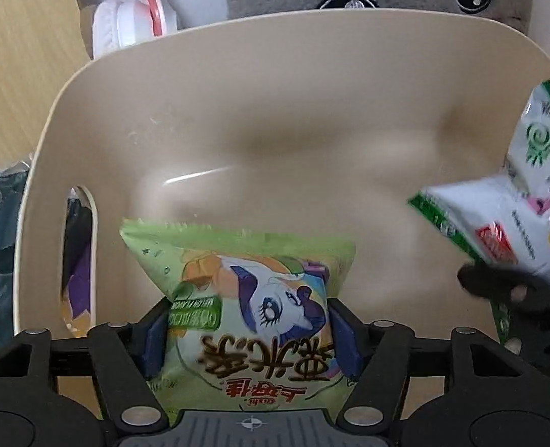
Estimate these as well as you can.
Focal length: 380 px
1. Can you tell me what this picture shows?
A black gripper holds a green packet with a cartoon pony and Chinese writing over a beige basin, with a white and green wrapper at the right.
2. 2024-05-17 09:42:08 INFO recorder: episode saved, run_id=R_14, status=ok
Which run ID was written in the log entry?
The run ID in the log entry is R_14.
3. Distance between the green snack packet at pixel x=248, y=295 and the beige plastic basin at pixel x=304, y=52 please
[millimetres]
About 130 millimetres
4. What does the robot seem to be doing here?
It seems to be gripping a snack packet to pick it up from or place it into a container.
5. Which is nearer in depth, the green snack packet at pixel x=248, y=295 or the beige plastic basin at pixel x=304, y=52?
The green snack packet
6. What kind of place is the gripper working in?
It is working over a beige plastic basin with smooth, rounded sides.
